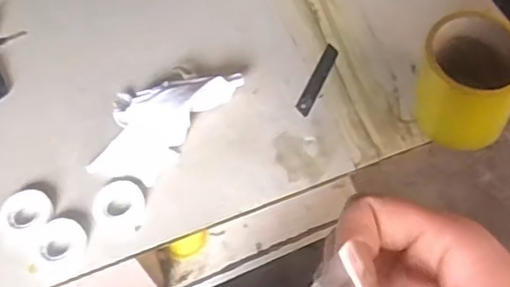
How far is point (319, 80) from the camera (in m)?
0.645
